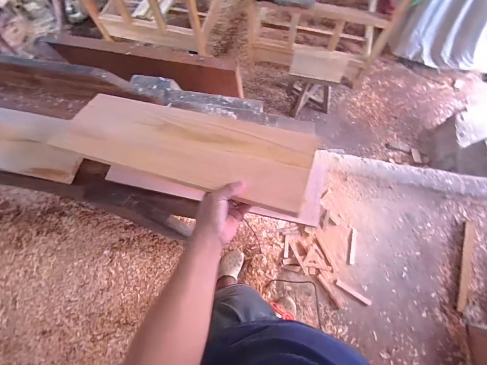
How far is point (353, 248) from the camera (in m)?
1.387
